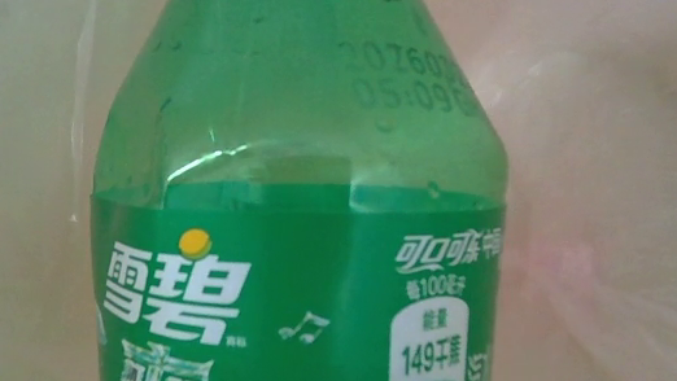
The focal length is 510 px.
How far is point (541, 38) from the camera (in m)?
0.26
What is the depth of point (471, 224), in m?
0.06
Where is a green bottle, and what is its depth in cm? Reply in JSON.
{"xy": [301, 167], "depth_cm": 5.6}
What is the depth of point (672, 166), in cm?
24.2
